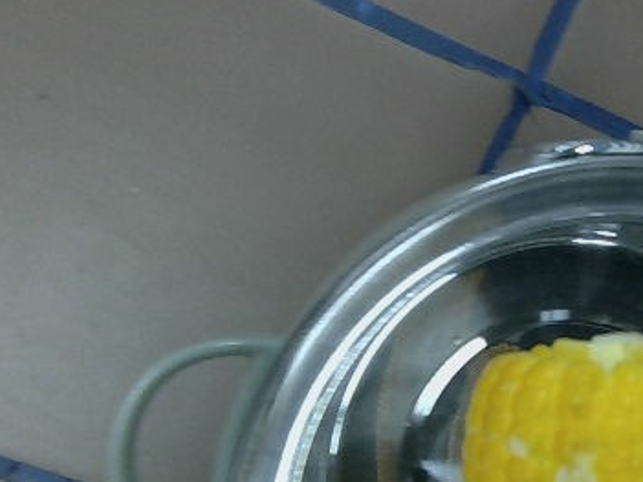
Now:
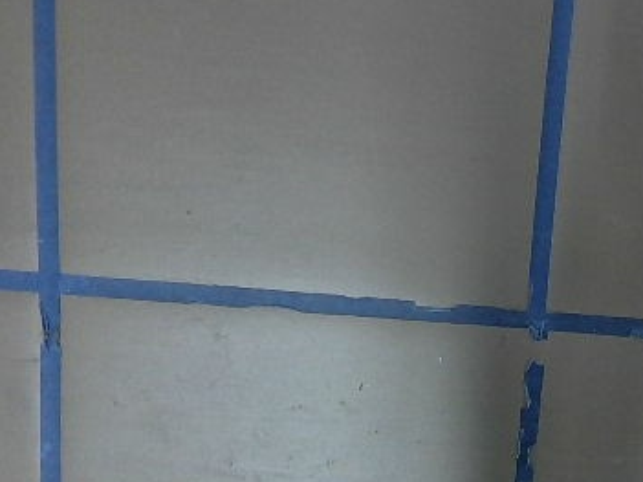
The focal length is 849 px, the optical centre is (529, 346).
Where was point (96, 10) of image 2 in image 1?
out of view
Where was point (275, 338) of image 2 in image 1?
out of view
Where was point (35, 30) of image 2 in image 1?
out of view
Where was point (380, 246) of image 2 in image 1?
out of view
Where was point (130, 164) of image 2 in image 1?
out of view
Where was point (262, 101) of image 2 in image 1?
out of view
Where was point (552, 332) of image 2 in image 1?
out of view
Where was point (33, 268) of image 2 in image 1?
out of view
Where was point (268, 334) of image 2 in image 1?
out of view
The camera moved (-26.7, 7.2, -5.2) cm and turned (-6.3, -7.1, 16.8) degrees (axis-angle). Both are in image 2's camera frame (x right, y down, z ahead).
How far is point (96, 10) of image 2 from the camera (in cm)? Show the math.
Same point in image 1: out of view, so can't triangulate
Estimated depth ≈ 39.2 cm
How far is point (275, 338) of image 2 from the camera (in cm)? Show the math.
Same point in image 1: out of view, so can't triangulate
Estimated depth ≈ 42.7 cm
